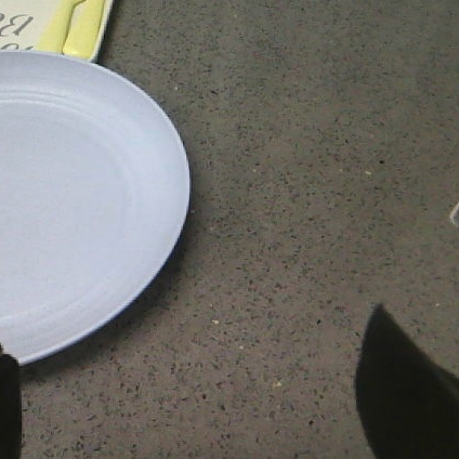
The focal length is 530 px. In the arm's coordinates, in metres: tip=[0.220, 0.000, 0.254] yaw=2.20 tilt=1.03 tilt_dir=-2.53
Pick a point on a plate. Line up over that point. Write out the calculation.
Plate: pixel (10, 186)
Spot straight below the gripper: below the image
Gap right in the image ≈ -0.102 m
Gap up in the image ≈ 0.177 m
Image right, in the arm's axes = (cos(yaw), sin(yaw)) = (cos(2.20), sin(2.20)) = (-0.589, 0.808)
Image up, in the arm's axes = (-sin(yaw), cos(yaw)) = (-0.808, -0.589)
Move = gap right · image right + gap up · image up = -0.102 · (-0.589, 0.808) + 0.177 · (-0.808, -0.589) = (-0.083, -0.187) m
Target = tip + move = (0.220, 0.000) + (-0.083, -0.187) = (0.137, -0.187) m
Length of the move = √((-0.083)² + (-0.187)²) = 0.205 m
Lined up before the move (within 0.02 m)? 0.205 ≥ 0.02, so no
